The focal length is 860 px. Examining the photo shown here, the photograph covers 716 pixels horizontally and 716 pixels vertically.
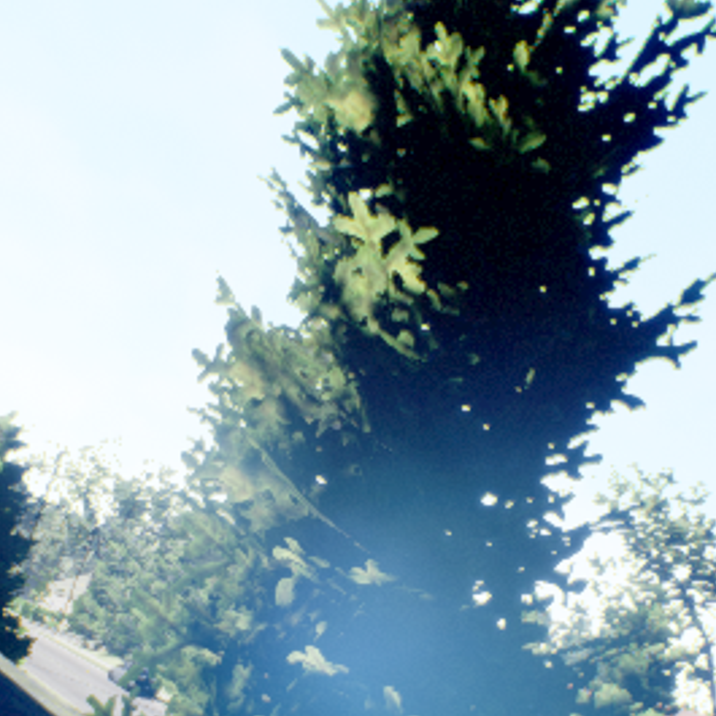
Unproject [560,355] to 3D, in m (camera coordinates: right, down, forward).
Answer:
(1.84, 0.06, 8.37)

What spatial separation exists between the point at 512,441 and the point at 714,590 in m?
46.9

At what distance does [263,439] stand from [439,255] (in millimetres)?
2703

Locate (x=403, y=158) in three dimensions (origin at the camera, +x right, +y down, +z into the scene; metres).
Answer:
(0.43, -1.96, 9.86)

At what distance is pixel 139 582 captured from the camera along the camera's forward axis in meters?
65.8

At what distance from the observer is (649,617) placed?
3086 cm

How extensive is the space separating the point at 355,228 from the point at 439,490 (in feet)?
8.33

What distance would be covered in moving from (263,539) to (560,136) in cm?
501

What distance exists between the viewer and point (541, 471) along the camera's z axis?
9265 millimetres

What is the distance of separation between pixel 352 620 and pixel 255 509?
1530 millimetres

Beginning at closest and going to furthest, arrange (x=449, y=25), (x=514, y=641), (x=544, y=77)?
(x=514, y=641) < (x=544, y=77) < (x=449, y=25)

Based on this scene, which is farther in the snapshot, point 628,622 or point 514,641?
point 628,622

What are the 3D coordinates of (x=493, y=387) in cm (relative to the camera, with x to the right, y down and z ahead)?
(159, 45, 1073)

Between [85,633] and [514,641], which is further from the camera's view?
[85,633]

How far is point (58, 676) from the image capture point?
143ft

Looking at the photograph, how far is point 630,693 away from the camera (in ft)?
98.9

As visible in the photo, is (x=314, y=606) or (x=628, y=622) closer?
(x=314, y=606)

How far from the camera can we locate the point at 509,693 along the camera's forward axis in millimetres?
7542

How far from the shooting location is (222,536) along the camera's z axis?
32.4 ft

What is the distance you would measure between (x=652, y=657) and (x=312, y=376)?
1045 inches

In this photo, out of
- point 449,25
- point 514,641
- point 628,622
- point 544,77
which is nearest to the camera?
point 514,641

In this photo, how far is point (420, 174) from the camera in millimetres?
9673

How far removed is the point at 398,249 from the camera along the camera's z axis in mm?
8382
